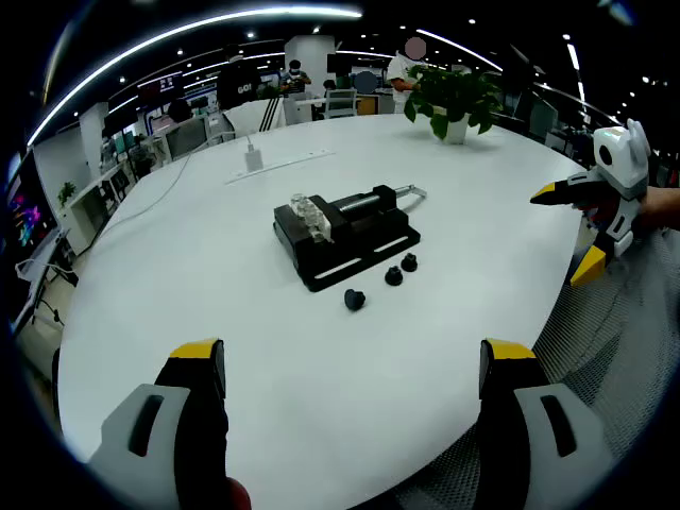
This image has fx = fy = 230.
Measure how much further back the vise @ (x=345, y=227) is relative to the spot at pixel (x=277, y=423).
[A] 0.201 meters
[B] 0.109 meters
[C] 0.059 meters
B

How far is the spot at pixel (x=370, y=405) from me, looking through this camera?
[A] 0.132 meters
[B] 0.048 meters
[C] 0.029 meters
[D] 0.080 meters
A

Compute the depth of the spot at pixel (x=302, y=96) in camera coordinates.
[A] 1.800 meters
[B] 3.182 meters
B

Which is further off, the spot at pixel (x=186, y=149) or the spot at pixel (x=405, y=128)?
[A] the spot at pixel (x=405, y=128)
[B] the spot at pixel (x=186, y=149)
B

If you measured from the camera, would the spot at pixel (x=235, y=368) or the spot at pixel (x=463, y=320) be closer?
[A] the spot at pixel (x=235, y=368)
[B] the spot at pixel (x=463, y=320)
A

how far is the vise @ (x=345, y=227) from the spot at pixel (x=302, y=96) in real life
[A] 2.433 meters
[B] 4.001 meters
B

